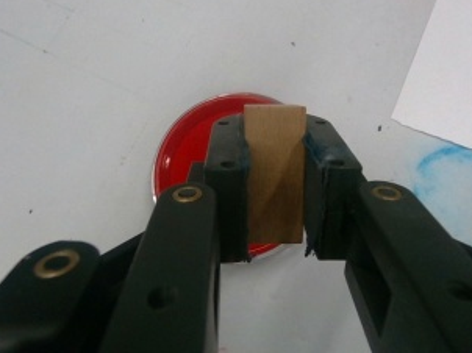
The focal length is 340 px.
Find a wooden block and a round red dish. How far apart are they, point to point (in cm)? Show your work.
Wooden block: at (275, 122), depth ≈ 9.3 cm
Round red dish: at (183, 147), depth ≈ 16.1 cm
Offset across the image ≈ 3.9 cm
Depth offset = 16.1 − 9.3 = 6.8 cm
Total distance = √(offset across the image² + depth offset²) = √(3.9² + 6.8²) = 7.8 cm
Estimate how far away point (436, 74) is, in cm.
16.8
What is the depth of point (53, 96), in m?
0.193
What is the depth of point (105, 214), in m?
0.173
